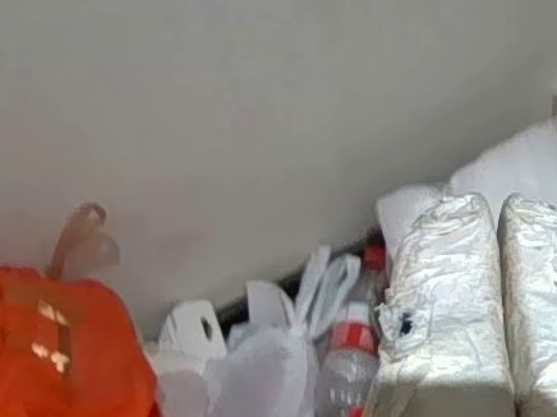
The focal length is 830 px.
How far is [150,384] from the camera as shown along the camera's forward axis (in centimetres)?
67.5

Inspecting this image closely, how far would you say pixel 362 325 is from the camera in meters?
0.85

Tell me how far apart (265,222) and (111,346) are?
24.4cm

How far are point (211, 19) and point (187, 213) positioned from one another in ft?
0.66

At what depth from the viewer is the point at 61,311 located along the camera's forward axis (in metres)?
0.67

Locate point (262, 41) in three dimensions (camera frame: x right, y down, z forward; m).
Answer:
(-0.011, -0.139, 0.722)

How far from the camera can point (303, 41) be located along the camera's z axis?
73.8 centimetres

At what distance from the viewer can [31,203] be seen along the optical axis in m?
0.73

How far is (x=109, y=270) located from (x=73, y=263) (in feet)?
0.21

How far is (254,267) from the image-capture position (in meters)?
0.90

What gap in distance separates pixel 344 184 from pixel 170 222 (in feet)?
0.61

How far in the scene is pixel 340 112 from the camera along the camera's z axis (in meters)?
0.81

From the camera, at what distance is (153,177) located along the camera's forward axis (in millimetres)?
769

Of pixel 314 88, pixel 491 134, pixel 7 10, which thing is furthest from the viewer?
pixel 491 134

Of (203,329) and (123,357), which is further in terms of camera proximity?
(203,329)

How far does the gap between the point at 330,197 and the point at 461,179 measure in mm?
140

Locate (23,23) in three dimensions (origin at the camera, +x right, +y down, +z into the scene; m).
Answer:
(-0.175, -0.129, 0.632)

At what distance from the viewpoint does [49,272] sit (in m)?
0.78

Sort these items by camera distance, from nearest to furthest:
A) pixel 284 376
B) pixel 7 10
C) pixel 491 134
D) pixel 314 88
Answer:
1. pixel 7 10
2. pixel 314 88
3. pixel 284 376
4. pixel 491 134

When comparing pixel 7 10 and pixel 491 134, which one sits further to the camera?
pixel 491 134

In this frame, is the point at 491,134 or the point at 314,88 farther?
the point at 491,134

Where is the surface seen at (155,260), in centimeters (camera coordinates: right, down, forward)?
(-11.6, 5.2, 83.2)

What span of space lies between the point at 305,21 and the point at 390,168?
0.22 meters
